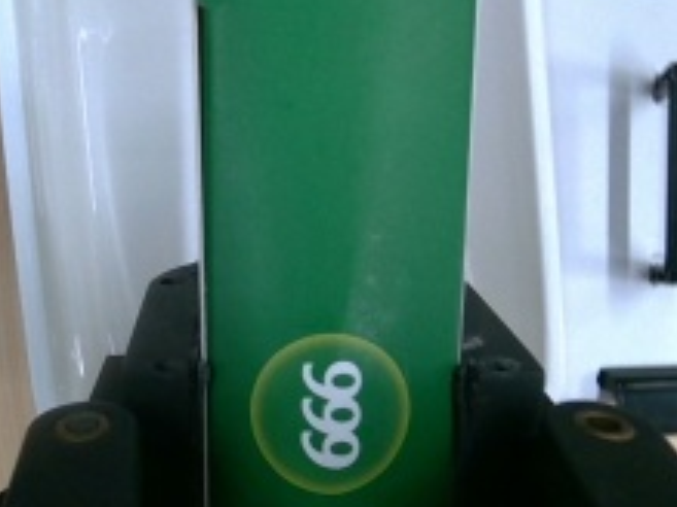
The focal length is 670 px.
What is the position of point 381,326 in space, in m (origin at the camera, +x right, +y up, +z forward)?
(0.005, -0.008, 0.077)

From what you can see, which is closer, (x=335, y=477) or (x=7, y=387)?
(x=335, y=477)

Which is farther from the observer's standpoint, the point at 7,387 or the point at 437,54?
the point at 7,387

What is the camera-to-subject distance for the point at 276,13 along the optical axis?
0.071 meters

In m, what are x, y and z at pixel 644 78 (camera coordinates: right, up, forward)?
(0.154, 0.089, 0.370)

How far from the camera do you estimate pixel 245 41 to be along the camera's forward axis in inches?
2.81

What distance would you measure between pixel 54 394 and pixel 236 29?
16.1 cm

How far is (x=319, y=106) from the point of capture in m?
0.073

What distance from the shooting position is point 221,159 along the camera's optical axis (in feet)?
0.240

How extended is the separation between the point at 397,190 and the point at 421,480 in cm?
3.4

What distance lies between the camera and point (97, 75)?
0.317m

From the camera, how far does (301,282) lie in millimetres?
75

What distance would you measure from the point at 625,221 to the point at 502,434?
31.5 centimetres

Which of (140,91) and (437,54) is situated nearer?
(437,54)

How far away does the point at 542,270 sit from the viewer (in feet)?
0.798

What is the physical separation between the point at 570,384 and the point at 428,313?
0.307 metres

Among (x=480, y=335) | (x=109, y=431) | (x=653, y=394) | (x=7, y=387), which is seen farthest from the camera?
(x=653, y=394)

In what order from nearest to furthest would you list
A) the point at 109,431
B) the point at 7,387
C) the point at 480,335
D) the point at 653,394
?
the point at 109,431
the point at 480,335
the point at 7,387
the point at 653,394

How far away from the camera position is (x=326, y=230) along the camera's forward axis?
0.246ft

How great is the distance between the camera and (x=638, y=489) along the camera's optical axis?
0.066 m

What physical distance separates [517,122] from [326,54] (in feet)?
0.616

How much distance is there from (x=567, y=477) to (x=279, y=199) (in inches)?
1.61

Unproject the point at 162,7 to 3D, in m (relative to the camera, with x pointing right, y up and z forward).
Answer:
(-0.087, 0.121, 0.326)
